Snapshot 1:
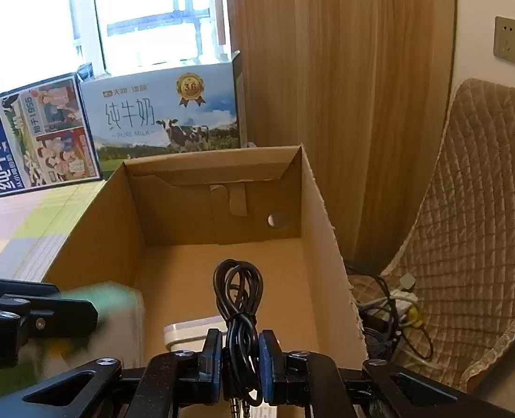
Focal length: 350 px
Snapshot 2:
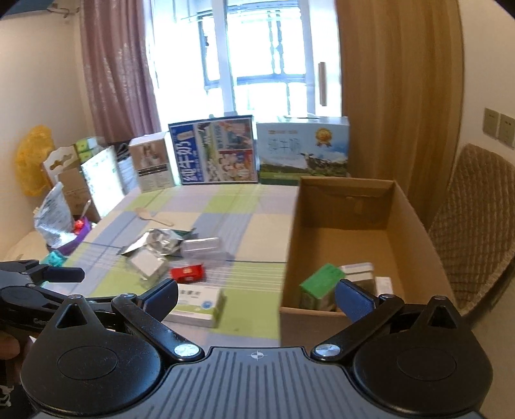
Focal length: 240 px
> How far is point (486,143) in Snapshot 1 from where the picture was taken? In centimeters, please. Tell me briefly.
Approximately 53.9 cm.
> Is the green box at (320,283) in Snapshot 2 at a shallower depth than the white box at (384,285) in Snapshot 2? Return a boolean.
true
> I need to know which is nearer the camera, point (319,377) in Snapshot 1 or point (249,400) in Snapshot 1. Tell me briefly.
Point (319,377) in Snapshot 1.
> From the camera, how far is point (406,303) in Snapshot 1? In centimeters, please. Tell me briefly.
Close to 69.4 cm.
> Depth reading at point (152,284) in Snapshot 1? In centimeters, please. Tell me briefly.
Around 39.1 cm.
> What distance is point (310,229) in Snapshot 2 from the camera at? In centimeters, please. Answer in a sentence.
That's 54.0 cm.
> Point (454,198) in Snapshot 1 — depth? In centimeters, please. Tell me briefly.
Approximately 63.8 cm.
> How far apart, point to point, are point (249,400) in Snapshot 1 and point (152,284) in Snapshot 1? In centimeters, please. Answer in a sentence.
They're about 31.4 cm apart.
